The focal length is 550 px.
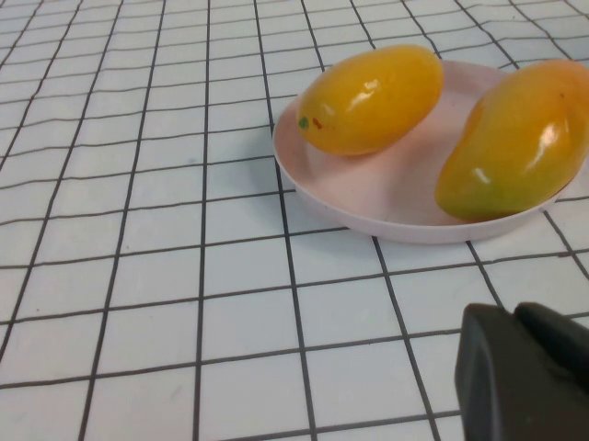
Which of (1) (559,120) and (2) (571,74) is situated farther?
(2) (571,74)

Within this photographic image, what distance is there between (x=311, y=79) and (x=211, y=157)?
124 millimetres

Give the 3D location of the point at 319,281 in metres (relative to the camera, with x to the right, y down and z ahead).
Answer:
(0.015, 0.028, 0.288)

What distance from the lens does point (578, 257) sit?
28.3 cm

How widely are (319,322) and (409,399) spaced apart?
0.056 meters

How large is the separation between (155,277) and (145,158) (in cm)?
11.9

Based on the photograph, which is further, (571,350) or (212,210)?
(212,210)

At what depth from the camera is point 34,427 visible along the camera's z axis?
243mm

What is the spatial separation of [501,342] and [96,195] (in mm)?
318

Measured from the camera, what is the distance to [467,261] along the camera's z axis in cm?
28.9

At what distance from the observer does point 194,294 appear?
0.291 m

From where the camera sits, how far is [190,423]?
237mm

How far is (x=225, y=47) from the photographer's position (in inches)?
20.25

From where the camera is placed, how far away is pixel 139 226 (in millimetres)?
336

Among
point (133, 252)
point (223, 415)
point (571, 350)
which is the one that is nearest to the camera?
point (571, 350)

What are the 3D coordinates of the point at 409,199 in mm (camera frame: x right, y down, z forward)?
(70, -17, 327)

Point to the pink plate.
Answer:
(368, 216)

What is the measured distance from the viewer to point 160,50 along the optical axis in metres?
0.521
